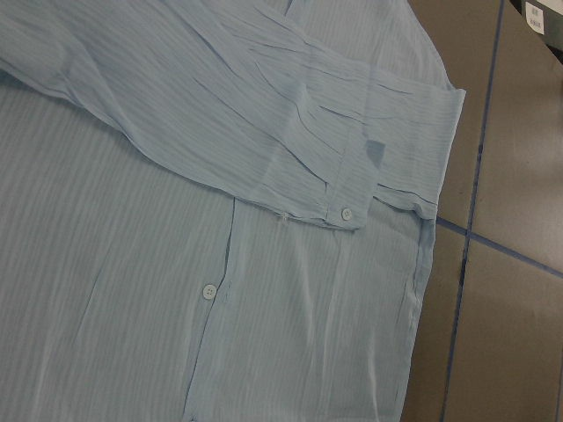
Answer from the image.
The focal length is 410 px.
- what is distance of the spot at (281, 305) to the camera
Reply in plain English.
- Seen from the camera, the spot at (281, 305) lies at a depth of 39.0 cm.
- What's the range from the camera to the buttoned cuff at (347, 197)? Reply in plain English.
- Looking through the camera, the buttoned cuff at (347, 197) is about 43.8 cm away.
- how far away is the spot at (102, 352) from the camera in this shot
Reply in plain English.
- From the viewpoint of this photo, the spot at (102, 352) is 29.3 cm away.
- Estimate the camera's range to the spot at (139, 112). Reply in plain English.
- The spot at (139, 112) is at a depth of 30.9 cm.
- From the viewpoint of this shot, is the spot at (205, 173) under 20 cm away? Write 1 for yes and 0 for no.
- 0
- the depth at the spot at (146, 308)? Reply in plain English.
- The spot at (146, 308) has a depth from the camera of 31.3 cm.
